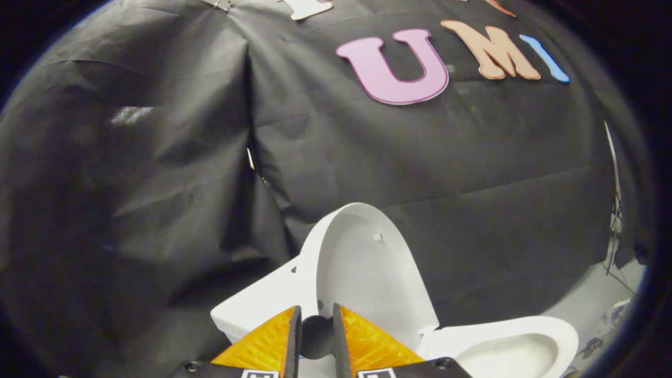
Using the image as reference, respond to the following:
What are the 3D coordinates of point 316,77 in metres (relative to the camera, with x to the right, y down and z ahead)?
(-0.055, -0.417, 0.664)

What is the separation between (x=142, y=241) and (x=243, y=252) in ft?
0.81

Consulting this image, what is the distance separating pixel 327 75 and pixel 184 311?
79.6 centimetres

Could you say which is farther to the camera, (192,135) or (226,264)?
(192,135)

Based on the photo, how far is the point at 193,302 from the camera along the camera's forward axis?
1.061 ft

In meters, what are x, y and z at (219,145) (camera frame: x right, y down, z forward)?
(-0.297, -0.139, 0.541)

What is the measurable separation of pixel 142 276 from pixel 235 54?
2.632ft

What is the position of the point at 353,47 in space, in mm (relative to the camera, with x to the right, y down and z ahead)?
(63, -526, 608)

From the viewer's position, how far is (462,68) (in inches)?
21.10

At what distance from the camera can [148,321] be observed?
23.3 centimetres

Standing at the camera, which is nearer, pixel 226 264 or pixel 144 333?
pixel 144 333

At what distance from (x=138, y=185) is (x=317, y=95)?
56.7cm

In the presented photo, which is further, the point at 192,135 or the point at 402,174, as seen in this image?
the point at 402,174

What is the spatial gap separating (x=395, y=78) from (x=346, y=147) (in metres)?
0.29

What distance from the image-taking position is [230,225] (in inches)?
19.40

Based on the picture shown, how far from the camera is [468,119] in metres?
0.56

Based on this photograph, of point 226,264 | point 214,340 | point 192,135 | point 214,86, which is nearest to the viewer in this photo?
point 214,340

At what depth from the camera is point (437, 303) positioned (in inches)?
24.63

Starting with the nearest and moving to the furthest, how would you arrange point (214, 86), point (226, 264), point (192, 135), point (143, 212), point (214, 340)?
1. point (214, 340)
2. point (143, 212)
3. point (226, 264)
4. point (192, 135)
5. point (214, 86)

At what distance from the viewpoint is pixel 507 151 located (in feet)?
1.77

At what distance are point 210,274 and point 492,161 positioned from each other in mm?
785

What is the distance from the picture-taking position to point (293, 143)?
692 mm

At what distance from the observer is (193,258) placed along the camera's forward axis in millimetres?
376
